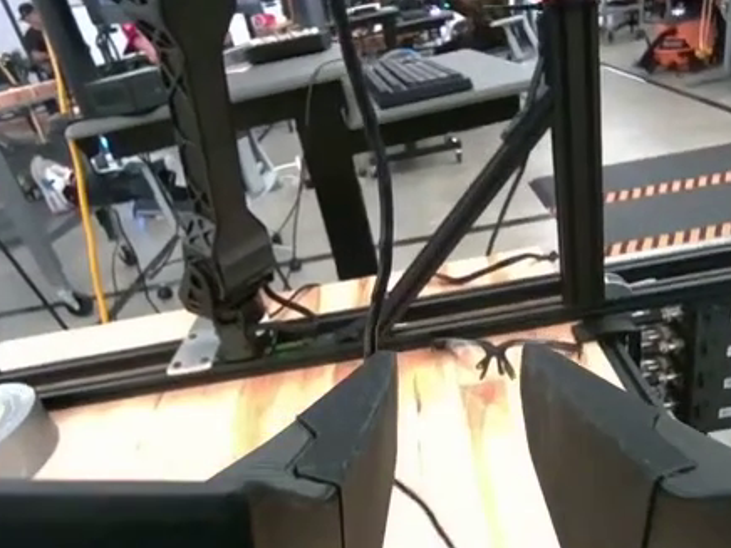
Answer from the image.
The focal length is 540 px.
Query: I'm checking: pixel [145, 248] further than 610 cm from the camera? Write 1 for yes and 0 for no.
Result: 0
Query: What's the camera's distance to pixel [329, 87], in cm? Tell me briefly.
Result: Looking through the camera, pixel [329, 87] is about 86.9 cm away.
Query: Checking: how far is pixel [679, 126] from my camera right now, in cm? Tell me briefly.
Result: From where the picture was taken, pixel [679, 126] is about 317.0 cm away.
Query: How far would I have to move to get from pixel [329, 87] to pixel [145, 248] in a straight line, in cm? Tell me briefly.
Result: Measured point to point, pixel [329, 87] and pixel [145, 248] are 244.8 cm apart.
